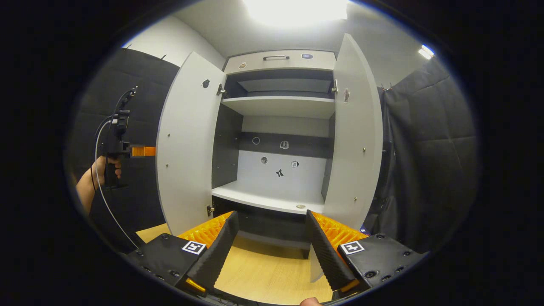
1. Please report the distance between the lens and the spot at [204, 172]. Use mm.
Approximately 494 mm.
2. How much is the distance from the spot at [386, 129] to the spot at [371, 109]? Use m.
0.925 m or so.
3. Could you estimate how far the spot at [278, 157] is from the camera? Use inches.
I'd say 29.2 in.
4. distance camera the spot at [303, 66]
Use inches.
I'd say 16.0 in.
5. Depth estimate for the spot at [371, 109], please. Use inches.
About 6.4 in from the camera.
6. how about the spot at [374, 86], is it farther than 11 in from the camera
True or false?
false
